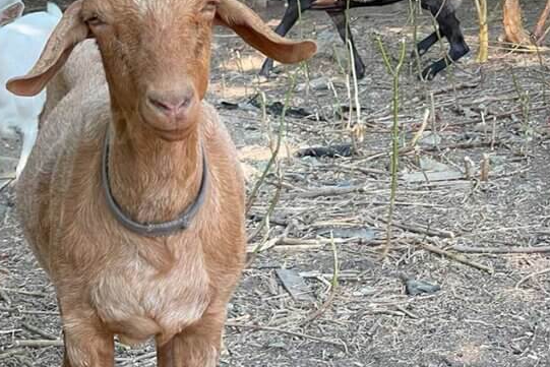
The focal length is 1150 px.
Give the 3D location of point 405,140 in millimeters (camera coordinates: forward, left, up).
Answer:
(6704, -751, 248)

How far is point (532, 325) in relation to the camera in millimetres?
4503

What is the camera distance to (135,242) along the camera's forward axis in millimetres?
2914

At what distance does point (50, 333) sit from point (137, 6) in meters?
2.21

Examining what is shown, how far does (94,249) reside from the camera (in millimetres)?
2947

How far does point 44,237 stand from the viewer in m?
3.40

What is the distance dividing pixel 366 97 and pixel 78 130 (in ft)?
15.8

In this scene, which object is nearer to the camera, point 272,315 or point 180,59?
point 180,59

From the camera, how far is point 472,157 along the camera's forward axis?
21.2ft

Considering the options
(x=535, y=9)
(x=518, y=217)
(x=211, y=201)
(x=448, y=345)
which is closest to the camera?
(x=211, y=201)

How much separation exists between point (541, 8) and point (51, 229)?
8.23 metres

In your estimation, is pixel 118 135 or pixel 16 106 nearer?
pixel 118 135

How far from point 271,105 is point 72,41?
16.1ft

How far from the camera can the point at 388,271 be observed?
5.00 metres

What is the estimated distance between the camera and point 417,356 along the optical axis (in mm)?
4295

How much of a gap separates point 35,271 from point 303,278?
3.96 feet

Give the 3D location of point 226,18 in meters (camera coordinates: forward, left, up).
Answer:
(2.77, 0.12, 0.40)

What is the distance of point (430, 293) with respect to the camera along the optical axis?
4.79 metres

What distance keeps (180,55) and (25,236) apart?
1.41 meters

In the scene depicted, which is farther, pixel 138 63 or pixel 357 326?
pixel 357 326

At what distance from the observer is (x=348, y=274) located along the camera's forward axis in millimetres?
4967

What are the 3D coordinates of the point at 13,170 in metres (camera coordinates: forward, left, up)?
(6.57, 1.51, 0.07)

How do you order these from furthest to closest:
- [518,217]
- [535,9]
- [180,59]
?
[535,9]
[518,217]
[180,59]
